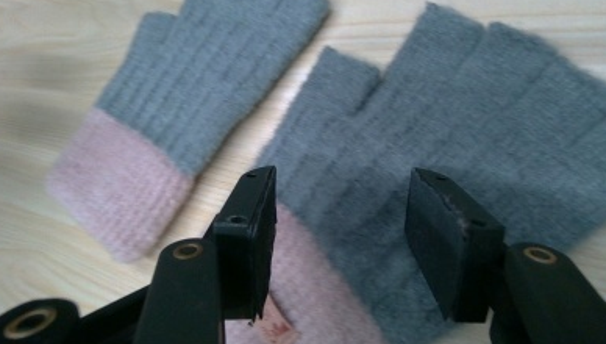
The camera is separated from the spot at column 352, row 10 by 14.9 centimetres.
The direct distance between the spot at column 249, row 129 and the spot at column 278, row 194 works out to 4.4 centimetres.
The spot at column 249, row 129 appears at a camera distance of 16.0 centimetres.
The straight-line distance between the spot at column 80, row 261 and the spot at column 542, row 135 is 22.2 centimetres.
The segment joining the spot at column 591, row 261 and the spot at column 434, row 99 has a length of 6.7 centimetres.
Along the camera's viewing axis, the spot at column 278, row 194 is 13.1 centimetres out.
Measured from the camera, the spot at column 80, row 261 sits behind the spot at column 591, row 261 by 9.0 centimetres.
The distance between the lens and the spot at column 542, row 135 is 10.1 centimetres.
